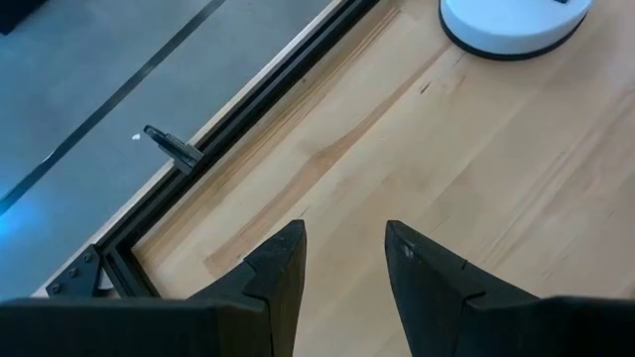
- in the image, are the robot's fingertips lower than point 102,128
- yes
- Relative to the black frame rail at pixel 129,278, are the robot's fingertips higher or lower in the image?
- higher
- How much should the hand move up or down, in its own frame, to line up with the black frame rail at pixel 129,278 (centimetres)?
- down by 12.9cm
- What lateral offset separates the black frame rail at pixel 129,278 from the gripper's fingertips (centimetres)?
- left by 18.6cm
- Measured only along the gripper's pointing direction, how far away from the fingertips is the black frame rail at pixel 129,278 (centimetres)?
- 14.8cm
